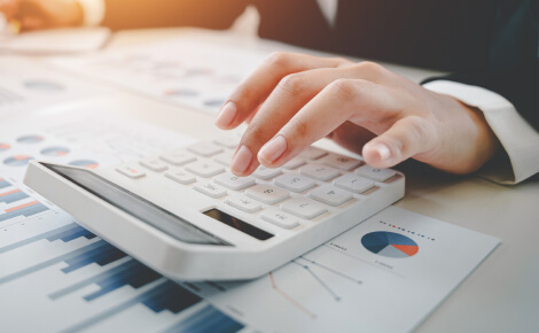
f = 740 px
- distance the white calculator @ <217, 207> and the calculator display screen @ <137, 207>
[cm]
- The white calculator @ <217, 207> and the calculator display screen @ <137, 207> are 3.9 cm apart.
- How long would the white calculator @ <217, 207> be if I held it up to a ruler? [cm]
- The actual length of the white calculator @ <217, 207> is close to 17.2 cm.
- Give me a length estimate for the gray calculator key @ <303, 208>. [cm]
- The span of the gray calculator key @ <303, 208> along its longest direction is 2.1 cm.
